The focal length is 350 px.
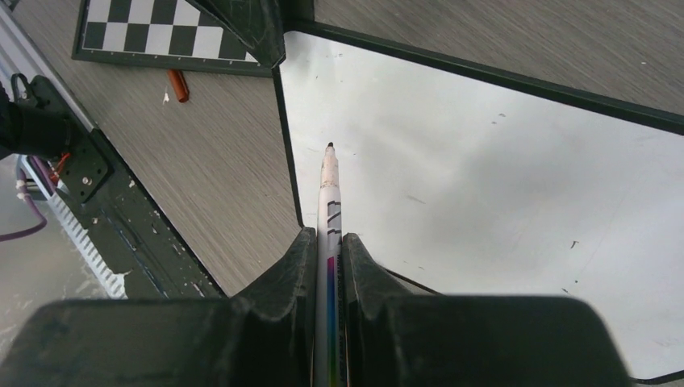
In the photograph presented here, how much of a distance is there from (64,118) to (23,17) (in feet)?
0.658

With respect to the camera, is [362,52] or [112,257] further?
[112,257]

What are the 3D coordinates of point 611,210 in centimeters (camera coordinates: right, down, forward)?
(13.9, 0.6, 17.4)

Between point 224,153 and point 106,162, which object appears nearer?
point 224,153

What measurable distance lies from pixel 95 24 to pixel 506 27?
1.608 feet

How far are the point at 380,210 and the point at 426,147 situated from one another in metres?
0.077

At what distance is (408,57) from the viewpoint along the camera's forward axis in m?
0.177

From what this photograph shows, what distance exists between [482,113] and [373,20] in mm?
229

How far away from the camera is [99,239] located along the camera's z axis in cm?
45.0

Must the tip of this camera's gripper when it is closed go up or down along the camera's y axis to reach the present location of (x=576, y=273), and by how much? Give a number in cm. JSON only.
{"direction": "down", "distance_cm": 2.9}

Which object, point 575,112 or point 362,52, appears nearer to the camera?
point 575,112

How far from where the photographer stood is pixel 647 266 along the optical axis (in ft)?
0.602

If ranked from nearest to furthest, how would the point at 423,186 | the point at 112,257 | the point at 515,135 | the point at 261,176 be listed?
the point at 515,135 → the point at 423,186 → the point at 261,176 → the point at 112,257

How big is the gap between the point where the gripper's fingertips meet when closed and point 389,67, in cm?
10.0

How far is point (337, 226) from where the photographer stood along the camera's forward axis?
0.139 m

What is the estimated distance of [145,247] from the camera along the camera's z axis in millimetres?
429

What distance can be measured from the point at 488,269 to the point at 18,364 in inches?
10.33

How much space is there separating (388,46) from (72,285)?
51.3 centimetres

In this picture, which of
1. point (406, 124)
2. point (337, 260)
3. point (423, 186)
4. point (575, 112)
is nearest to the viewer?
point (337, 260)

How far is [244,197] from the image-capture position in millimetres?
392

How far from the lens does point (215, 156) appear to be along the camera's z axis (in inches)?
15.97

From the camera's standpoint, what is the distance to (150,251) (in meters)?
0.426

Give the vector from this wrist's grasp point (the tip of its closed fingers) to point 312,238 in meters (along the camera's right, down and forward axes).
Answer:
(-0.006, -0.003, -0.019)

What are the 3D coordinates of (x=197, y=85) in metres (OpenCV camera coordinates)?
(-0.169, -0.135, 0.418)

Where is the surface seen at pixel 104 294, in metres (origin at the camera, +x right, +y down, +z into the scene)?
(-0.300, 0.124, 0.444)

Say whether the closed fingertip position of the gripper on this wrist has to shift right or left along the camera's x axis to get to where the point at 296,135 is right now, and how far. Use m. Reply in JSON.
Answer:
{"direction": "left", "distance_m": 0.028}

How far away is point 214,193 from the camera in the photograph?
0.404 meters
